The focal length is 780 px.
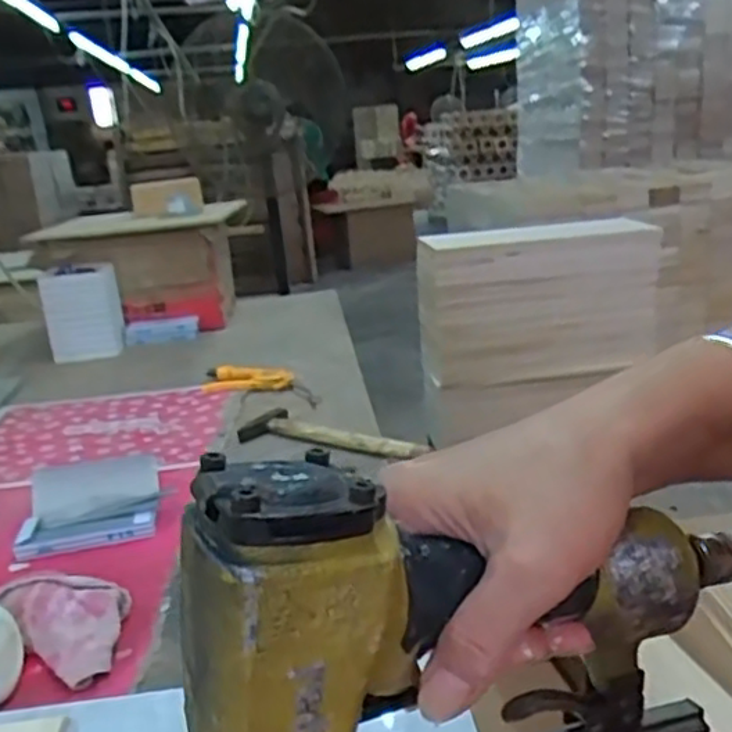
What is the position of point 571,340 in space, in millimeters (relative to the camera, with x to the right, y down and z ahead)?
(258, -32, 982)

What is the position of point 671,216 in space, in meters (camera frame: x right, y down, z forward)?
(0.917, -0.447, 2.350)

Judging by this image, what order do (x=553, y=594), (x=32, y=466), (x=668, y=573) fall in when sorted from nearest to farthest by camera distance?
(x=553, y=594)
(x=668, y=573)
(x=32, y=466)

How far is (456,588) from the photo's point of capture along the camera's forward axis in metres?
0.263

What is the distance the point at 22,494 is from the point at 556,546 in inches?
29.80

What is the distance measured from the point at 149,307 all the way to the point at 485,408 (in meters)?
0.736

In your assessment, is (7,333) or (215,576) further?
(7,333)

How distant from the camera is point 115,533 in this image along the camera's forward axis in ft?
2.376

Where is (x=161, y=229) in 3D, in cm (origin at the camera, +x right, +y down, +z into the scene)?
(-36.4, -24.3, 139.6)

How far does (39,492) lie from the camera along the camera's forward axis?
77.9cm

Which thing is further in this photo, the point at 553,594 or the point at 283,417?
the point at 283,417

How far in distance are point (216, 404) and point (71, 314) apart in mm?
415

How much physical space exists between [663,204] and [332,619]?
240.9cm

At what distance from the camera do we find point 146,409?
105.4 cm

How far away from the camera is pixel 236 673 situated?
21.6cm

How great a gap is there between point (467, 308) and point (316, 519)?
2.382 feet

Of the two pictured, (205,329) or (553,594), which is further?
(205,329)

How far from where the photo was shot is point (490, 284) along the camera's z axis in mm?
926

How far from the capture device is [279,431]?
0.927 m

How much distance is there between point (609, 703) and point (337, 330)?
99.6 centimetres

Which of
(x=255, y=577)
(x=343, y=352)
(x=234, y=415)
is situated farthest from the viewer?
(x=343, y=352)

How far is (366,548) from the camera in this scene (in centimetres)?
23.1

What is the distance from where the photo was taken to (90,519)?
75.0 centimetres
